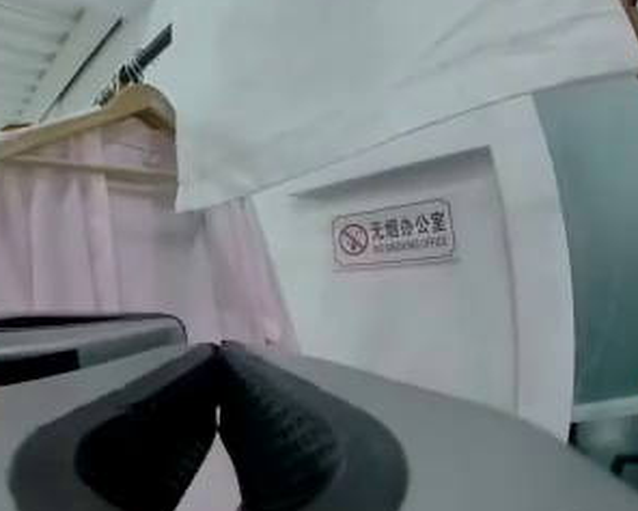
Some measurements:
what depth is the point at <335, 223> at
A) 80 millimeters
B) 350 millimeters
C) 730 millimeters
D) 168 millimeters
C

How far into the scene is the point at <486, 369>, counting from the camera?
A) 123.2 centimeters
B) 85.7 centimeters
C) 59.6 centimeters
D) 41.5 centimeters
C

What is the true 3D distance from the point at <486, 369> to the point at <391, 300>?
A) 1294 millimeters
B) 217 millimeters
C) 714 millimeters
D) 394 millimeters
B

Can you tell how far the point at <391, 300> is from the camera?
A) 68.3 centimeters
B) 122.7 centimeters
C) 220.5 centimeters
A

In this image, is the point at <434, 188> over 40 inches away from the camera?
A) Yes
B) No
B

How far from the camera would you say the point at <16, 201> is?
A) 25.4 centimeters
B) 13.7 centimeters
A

